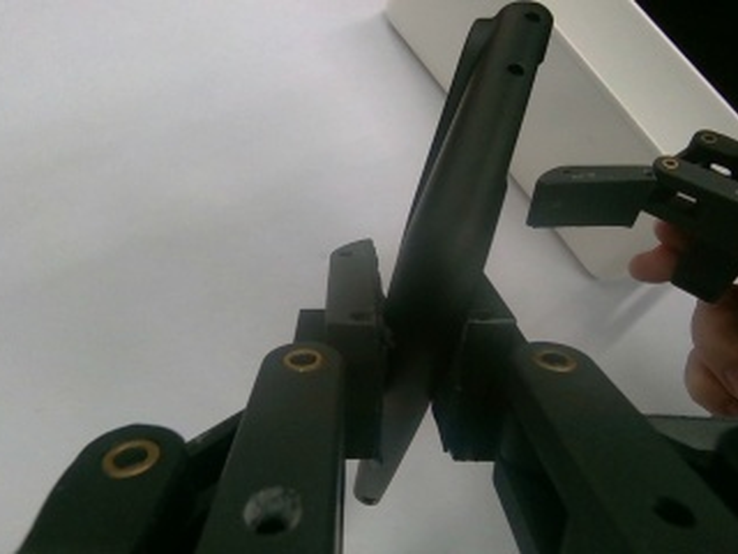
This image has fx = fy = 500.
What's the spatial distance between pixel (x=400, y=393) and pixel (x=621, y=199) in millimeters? About 132 mm
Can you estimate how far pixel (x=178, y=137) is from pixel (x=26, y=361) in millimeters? About 139 mm
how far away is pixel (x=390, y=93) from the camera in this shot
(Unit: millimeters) About 350 mm
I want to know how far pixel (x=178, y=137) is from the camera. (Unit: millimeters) About 273 mm
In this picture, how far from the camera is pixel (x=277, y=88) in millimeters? About 314 mm
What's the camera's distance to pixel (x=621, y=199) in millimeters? About 181 mm
